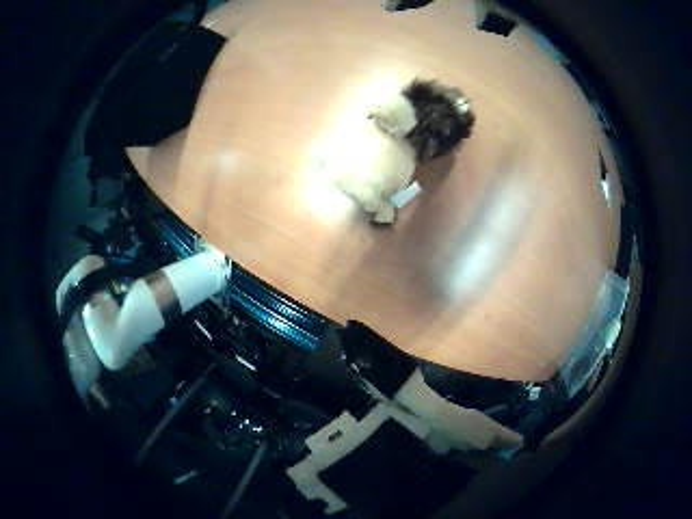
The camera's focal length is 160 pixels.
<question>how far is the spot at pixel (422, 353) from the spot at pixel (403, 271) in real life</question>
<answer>0.167 meters</answer>
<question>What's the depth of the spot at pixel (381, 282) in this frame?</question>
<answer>0.211 meters</answer>
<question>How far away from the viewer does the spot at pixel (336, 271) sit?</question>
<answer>0.219 meters</answer>
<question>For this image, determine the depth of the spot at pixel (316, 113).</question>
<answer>0.158 meters</answer>
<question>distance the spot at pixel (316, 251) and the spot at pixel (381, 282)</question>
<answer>0.096 meters</answer>
